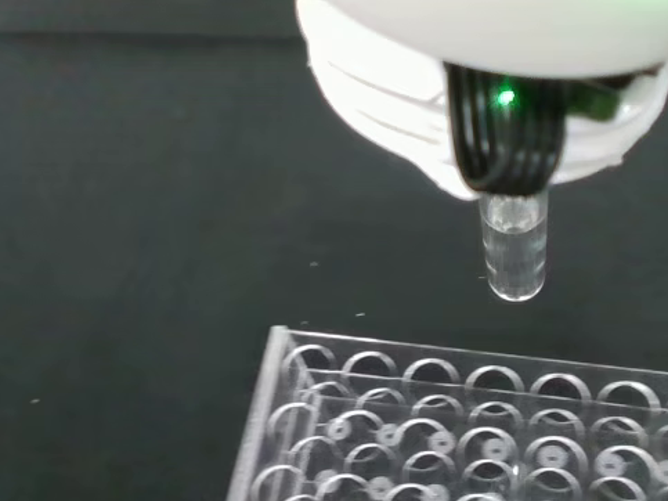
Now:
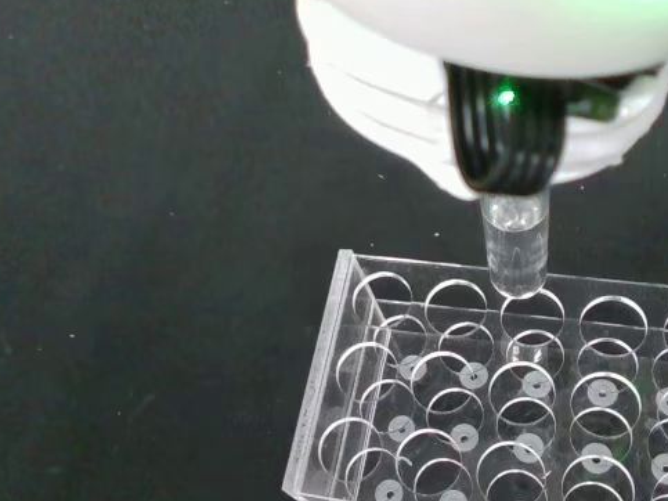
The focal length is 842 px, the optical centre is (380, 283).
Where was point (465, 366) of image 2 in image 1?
[382, 425]
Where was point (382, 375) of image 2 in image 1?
[312, 432]
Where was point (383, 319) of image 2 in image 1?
[313, 384]
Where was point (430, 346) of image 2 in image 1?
[353, 408]
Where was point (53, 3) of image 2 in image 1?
[27, 104]
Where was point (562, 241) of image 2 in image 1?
[466, 319]
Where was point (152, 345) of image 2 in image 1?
[109, 408]
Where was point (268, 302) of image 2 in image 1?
[214, 370]
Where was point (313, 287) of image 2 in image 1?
[253, 357]
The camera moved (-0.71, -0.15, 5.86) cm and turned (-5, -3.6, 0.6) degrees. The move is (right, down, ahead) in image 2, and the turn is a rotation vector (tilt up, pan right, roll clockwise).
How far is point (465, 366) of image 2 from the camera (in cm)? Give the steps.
In image 1: (382, 425)
Lens distortion: small
With the camera's turn undone = (382, 425) rotated by (5, 3.6, -0.6) degrees = (436, 350)
Disparity in x = 436 − 465 = -29 px
Pixels from centre = 436 − 380 = 56 px
Depth = (focal length × move right − pixels from centre × move ahead) / disparity = (842 × (-0.71) − 56 × 5.86) / (-29) = (-597.82 − 328.16) / (-29) = -925.98 / (-29) = 31.9 cm
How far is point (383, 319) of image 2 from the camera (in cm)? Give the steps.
In image 1: (313, 384)
Lens distortion: small
With the camera's turn undone = (313, 384) rotated by (5, 3.6, -0.6) degrees = (367, 310)
Disparity in x = 367 − 383 = -16 px
Pixels from centre = 367 − 380 = -13 px
Depth = (focal length × move right − pixels from centre × move ahead) / disparity = (842 × (-0.71) − (-13) × 5.86) / (-16) = (-597.82 − (-76.18)) / (-16) = -521.64 / (-16) = 32.6 cm
